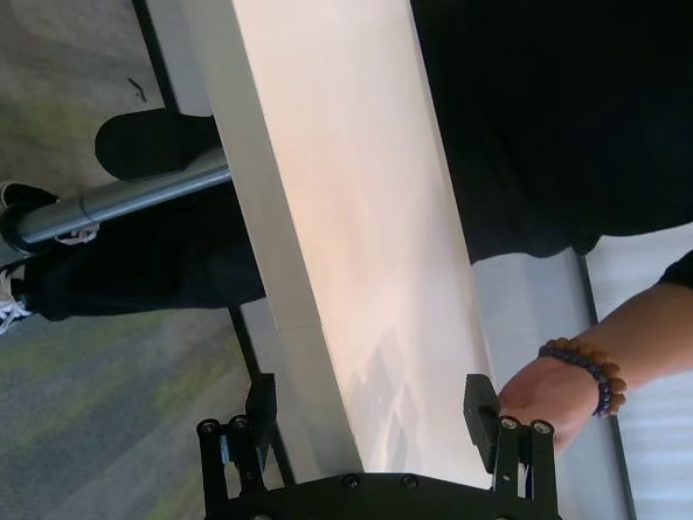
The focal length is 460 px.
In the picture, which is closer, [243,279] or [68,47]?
[243,279]

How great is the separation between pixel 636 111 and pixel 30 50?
3.616ft

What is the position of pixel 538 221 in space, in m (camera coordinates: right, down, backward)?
(0.229, -0.046, -0.554)

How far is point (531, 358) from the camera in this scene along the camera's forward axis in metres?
1.22

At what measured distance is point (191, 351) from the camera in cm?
121.1

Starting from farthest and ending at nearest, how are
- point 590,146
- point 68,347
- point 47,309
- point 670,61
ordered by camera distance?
point 68,347 > point 47,309 > point 590,146 > point 670,61

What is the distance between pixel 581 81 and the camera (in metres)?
0.46

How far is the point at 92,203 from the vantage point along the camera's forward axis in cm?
45.5

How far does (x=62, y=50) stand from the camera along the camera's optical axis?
3.338 ft

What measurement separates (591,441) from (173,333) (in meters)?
1.12

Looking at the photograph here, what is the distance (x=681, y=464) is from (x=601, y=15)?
1.15 meters

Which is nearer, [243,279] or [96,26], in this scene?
[243,279]

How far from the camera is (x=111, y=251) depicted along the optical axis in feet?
2.22

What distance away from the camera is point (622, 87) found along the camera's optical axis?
441 mm

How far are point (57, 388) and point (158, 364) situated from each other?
26.2 centimetres

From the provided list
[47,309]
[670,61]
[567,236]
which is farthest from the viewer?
[47,309]

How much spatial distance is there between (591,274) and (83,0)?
1399mm

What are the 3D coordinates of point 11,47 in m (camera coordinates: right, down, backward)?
(-0.670, -0.425, -0.903)

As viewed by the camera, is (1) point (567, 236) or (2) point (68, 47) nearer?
(1) point (567, 236)

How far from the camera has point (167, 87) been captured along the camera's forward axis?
51.95 inches

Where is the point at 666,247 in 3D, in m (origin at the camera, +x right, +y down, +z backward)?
(0.714, -0.029, -1.030)

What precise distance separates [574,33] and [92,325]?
97.1 centimetres

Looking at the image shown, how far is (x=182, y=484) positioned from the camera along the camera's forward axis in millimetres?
1080
